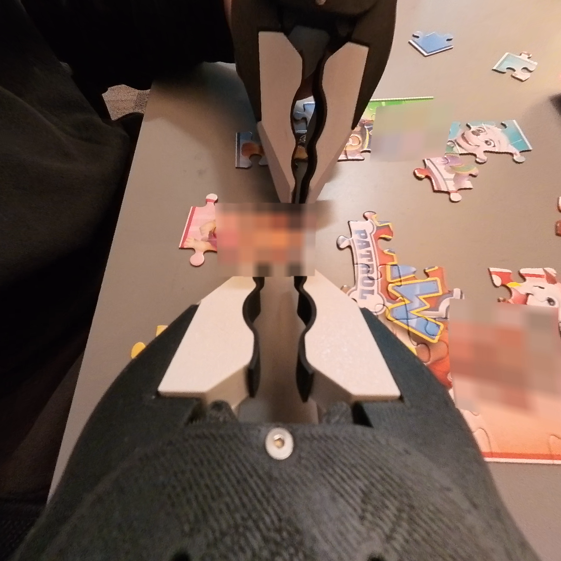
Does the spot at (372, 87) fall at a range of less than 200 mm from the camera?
Yes
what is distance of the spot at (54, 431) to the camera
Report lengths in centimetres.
Approximately 18.6 cm
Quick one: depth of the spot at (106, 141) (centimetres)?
Approximately 22.0 cm
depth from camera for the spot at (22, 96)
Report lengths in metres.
Approximately 0.174 m
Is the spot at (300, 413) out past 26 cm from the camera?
No
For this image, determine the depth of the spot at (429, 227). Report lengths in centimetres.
Approximately 18.4 cm
